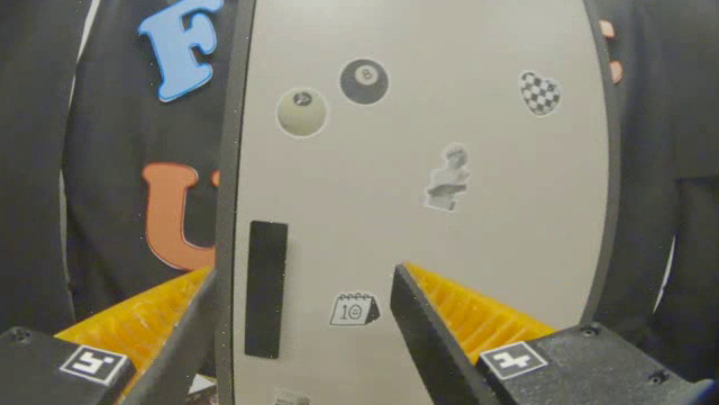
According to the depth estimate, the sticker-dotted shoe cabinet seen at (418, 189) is 11.9 inches from the camera.
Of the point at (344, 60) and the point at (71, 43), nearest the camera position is the point at (344, 60).
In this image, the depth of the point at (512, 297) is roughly 12.4 inches.
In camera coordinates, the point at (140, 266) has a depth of 32.9 inches.
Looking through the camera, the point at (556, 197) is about 12.2 inches away.
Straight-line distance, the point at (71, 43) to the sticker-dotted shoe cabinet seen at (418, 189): 42.9 inches.
